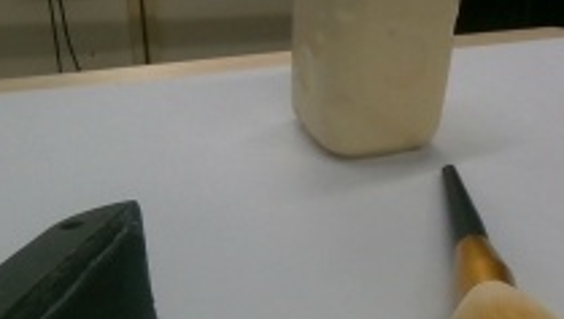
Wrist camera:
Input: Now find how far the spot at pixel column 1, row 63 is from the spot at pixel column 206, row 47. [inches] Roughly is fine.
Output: 19 in
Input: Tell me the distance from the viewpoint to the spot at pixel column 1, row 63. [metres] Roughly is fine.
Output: 1.42 m
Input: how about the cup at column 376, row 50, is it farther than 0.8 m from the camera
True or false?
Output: False
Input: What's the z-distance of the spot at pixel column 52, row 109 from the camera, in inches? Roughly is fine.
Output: 16 in
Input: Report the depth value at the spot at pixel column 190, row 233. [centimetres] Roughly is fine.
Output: 29 cm
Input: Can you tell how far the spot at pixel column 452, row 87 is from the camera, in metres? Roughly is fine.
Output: 0.47 m
